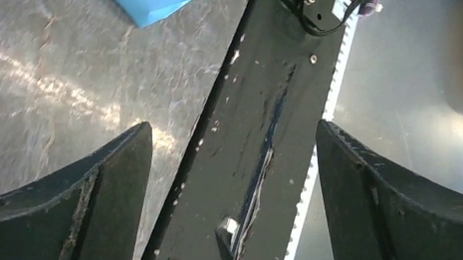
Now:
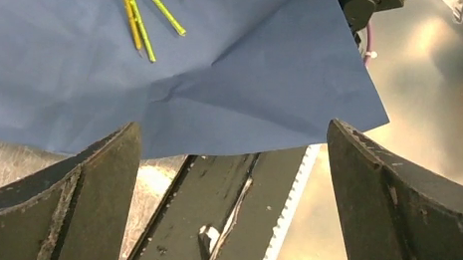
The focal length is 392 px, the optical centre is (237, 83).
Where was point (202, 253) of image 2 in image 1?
[222, 254]
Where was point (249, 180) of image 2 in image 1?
[269, 152]
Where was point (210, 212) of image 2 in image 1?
[227, 200]
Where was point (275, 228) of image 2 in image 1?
[298, 204]
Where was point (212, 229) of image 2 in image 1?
[231, 221]
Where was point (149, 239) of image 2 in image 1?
[156, 252]
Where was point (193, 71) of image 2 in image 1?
[192, 7]
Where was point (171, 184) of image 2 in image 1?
[177, 173]
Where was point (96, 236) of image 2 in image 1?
on the gripper
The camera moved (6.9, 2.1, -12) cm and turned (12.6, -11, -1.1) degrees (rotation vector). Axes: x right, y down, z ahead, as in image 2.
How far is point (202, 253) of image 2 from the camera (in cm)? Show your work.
Match in image 1: (222, 254)
Lens distortion: small
With the camera's turn undone = (222, 254) rotated by (-12.6, 11, 1.1) degrees = (296, 373)
Parallax in y = 373 − 253 = 120 px
Pixels from centre = 373 − 83 = 290 px
Depth = (focal length × move down − pixels from centre × move ahead) ÷ parallax = (392 × 2.1 − 290 × (-12)) ÷ 120 = (823.2 − (-3480)) ÷ 120 = 4303.2 ÷ 120 = 35.9 cm
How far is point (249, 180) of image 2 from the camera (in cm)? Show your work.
Match in image 1: (269, 152)
Lens distortion: small
With the camera's turn undone = (269, 152) rotated by (-12.6, 11, 1.1) degrees = (350, 252)
Parallax in x = 350 − 249 = 101 px
Pixels from centre = 350 − 237 = 113 px
Depth = (focal length × move right − pixels from centre × move ahead) ÷ parallax = (392 × 6.9 − 113 × (-12)) ÷ 101 = (2704.8 − (-1356)) ÷ 101 = 4060.8 ÷ 101 = 40.2 cm
